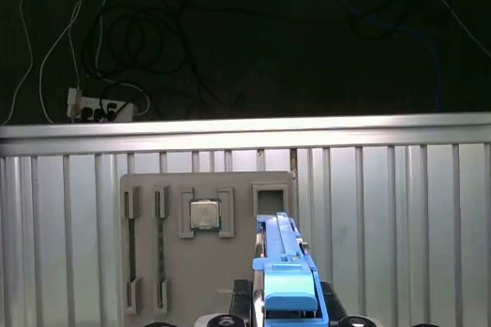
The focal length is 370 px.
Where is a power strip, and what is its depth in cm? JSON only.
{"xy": [96, 109], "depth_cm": 127.5}
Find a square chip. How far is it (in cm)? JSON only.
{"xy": [204, 215], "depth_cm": 43.4}
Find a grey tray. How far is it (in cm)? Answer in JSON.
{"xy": [145, 252], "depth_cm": 44.3}
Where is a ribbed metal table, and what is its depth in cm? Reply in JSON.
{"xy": [427, 233], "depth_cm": 45.6}
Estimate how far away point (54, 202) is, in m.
0.46
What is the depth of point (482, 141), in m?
0.45
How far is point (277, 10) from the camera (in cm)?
129.9
